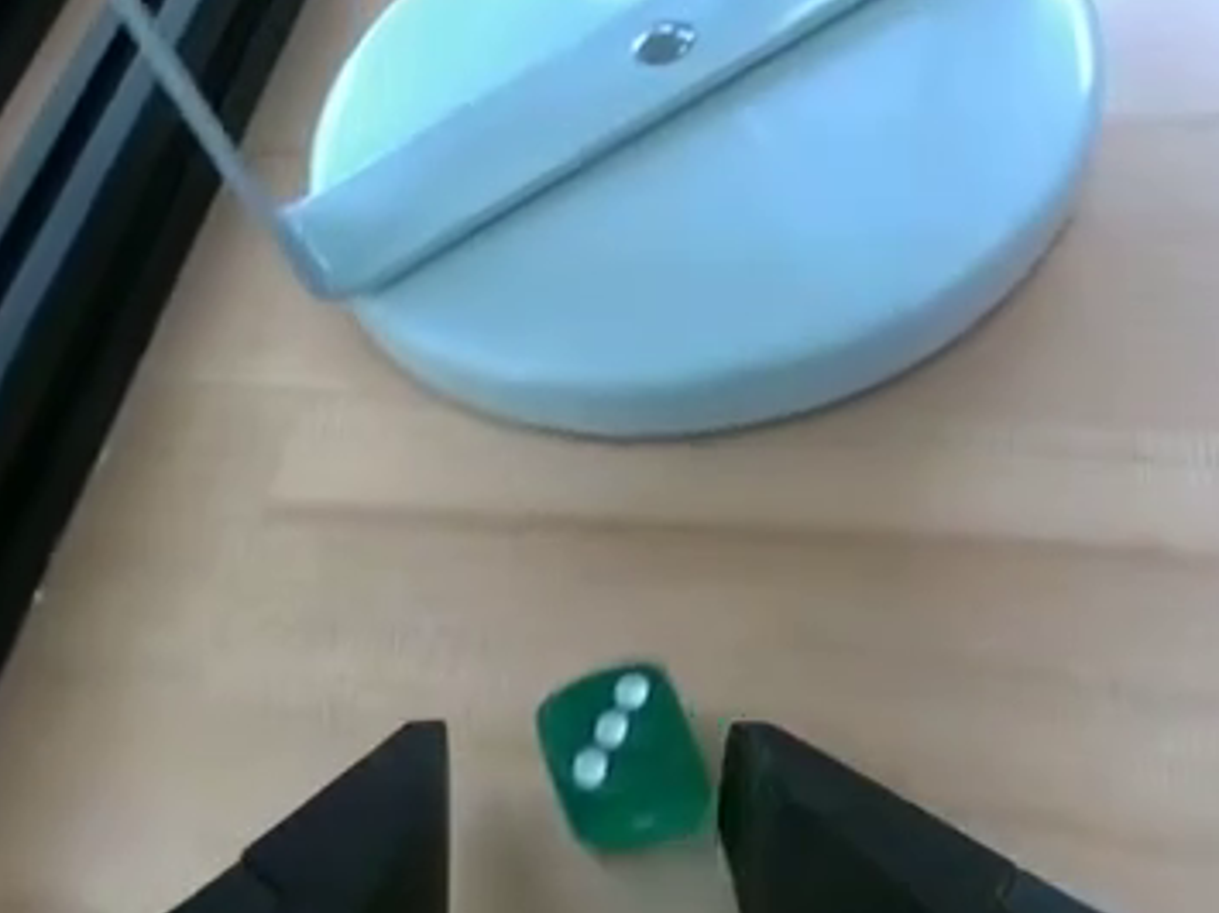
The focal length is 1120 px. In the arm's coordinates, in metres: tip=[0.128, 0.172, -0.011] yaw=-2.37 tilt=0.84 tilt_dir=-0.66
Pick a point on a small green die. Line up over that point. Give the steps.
Small green die: at (623, 763)
Where the gripper would land: (583, 775)
Gap right in the image: about 0.004 m
Gap up in the image: about 0.001 m
Image right, in the arm's axes = (cos(yaw), sin(yaw)) = (cos(-2.37), sin(-2.37)) = (-0.717, -0.697)
Image up, in the arm's axes = (-sin(yaw), cos(yaw)) = (0.697, -0.717)
Move = gap right * image right + gap up * image up = 0.004 * (-0.717, -0.697) + 0.001 * (0.697, -0.717) = (-0.002, -0.004) m
New position = tip + move = (0.128, 0.172) + (-0.002, -0.004) = (0.126, 0.168) m
Distance to move = sqrt((-0.002)^2 + (-0.004)^2) = 0.004 m
Lined up before moving (within 0.02 m)? 0.004 < 0.02, so yes
